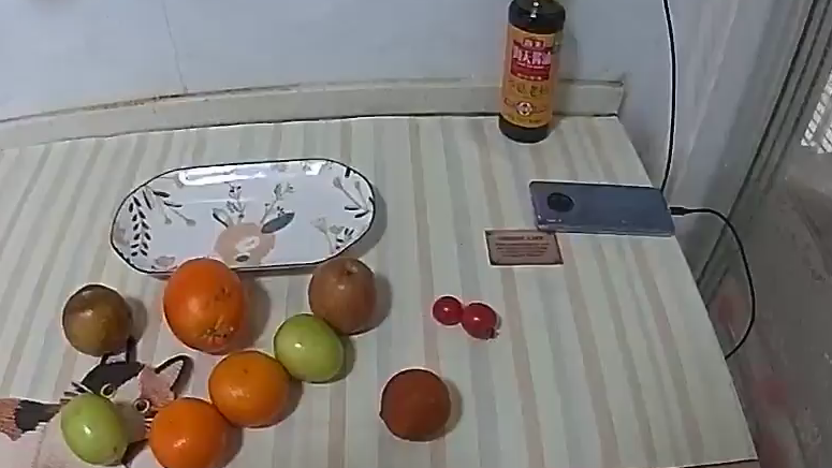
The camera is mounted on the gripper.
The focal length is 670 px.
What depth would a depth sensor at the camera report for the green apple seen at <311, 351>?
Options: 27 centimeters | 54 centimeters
54 centimeters
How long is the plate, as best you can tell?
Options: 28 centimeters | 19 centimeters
28 centimeters
